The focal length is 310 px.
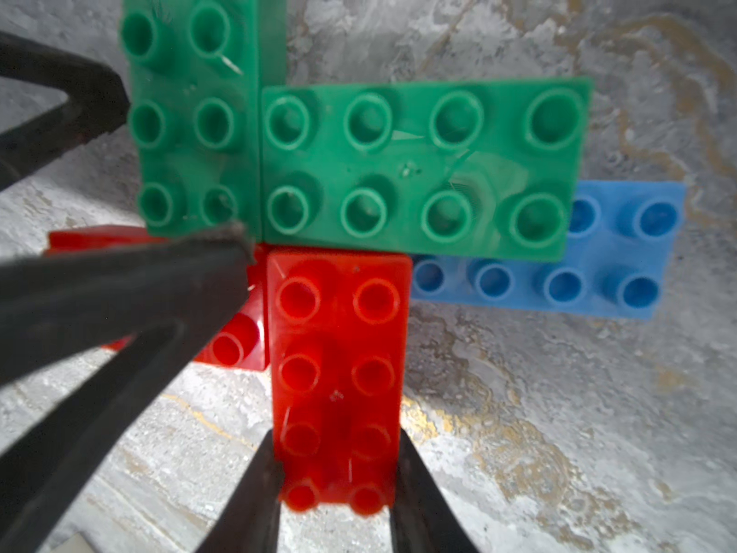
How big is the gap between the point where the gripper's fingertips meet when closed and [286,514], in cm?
7.0

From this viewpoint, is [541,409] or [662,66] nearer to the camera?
[662,66]

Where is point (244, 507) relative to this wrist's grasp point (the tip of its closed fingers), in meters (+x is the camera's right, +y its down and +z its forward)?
(-0.017, -0.004, -0.032)

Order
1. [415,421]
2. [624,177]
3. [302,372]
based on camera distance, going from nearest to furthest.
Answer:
1. [302,372]
2. [624,177]
3. [415,421]

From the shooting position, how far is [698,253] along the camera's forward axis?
0.338 ft

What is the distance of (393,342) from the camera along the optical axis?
7.7cm

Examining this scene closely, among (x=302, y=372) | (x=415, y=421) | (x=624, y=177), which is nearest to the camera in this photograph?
(x=302, y=372)

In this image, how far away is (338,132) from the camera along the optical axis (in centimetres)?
6.7

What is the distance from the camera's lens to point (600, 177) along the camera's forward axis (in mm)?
100

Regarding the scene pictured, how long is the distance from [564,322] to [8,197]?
0.22 metres

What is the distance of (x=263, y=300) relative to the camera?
0.263 ft

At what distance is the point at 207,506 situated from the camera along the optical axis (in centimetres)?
14.0

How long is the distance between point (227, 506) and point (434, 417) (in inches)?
3.11

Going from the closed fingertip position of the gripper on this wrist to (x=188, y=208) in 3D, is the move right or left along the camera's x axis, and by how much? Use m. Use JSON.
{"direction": "left", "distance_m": 0.037}

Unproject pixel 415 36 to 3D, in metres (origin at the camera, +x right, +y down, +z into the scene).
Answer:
(0.014, -0.068, 0.094)

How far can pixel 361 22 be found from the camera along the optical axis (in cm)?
9.4

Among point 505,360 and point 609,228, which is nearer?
point 609,228

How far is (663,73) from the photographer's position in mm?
93

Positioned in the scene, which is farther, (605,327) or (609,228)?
(605,327)

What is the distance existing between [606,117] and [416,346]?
87 millimetres

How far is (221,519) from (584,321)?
4.58 inches

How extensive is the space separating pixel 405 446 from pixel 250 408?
0.238ft

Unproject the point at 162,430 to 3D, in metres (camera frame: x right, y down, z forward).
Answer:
(-0.094, 0.065, 0.133)

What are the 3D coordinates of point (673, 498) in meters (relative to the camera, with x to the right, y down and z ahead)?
(0.106, 0.073, 0.121)

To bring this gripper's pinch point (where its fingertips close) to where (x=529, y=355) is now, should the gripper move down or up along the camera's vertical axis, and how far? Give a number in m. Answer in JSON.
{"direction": "up", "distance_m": 0.024}

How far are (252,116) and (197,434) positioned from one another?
128 millimetres

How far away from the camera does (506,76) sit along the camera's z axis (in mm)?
95
